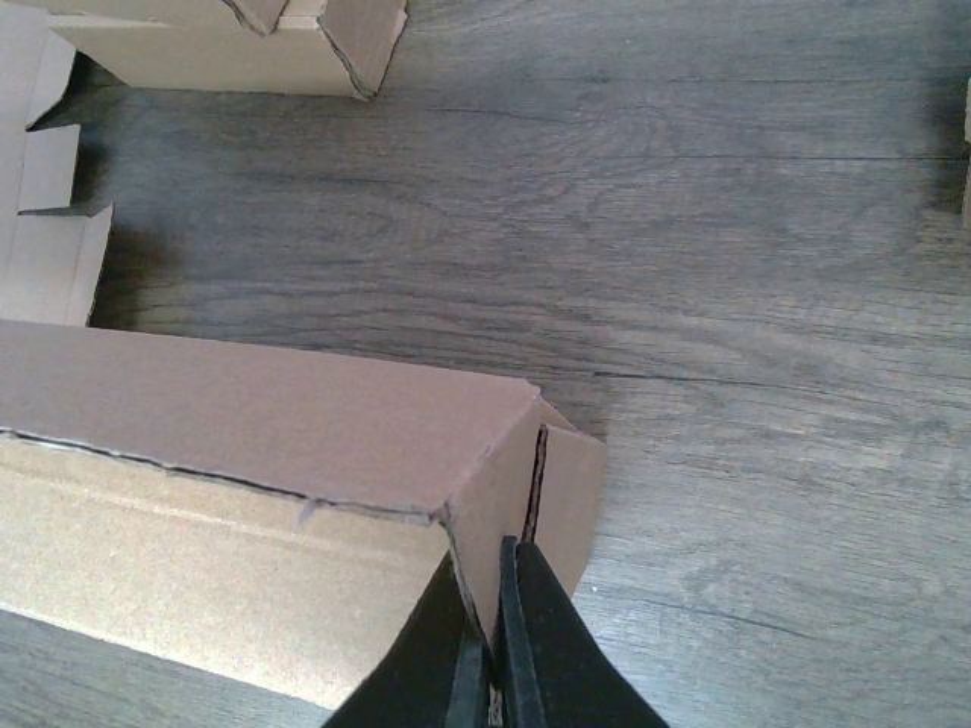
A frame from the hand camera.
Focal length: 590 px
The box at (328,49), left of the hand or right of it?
left
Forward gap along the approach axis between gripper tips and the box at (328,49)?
27 cm
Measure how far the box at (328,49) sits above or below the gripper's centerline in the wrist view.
up by 9 cm
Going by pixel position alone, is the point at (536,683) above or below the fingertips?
below
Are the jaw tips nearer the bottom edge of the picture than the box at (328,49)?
yes
